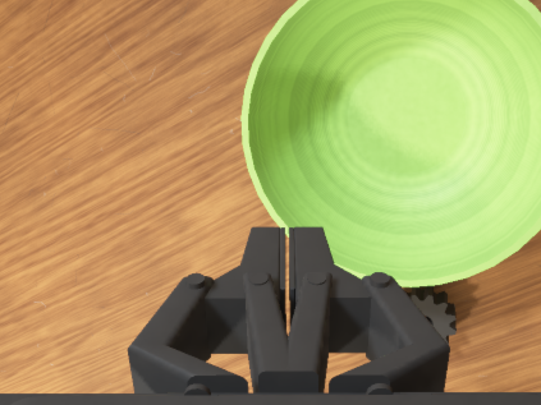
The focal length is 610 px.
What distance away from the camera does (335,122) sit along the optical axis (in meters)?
0.292

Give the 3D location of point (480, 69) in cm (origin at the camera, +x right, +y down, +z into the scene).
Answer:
(9.3, -5.9, 26.6)

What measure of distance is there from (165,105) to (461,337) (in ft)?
0.634

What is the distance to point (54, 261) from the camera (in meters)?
0.364

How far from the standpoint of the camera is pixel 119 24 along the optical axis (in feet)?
1.022

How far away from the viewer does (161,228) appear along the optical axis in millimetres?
339

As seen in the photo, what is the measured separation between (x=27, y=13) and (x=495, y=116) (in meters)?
0.245

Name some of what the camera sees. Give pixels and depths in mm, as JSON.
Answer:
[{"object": "bowl", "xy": [413, 119], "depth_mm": 282}]

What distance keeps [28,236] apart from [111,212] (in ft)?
0.195

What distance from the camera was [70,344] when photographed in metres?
0.379

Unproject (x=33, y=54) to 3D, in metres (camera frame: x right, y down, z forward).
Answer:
(-0.128, -0.081, 0.329)

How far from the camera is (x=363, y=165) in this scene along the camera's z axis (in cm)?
29.4

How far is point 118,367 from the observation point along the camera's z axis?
374 mm

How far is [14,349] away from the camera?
1.285 ft
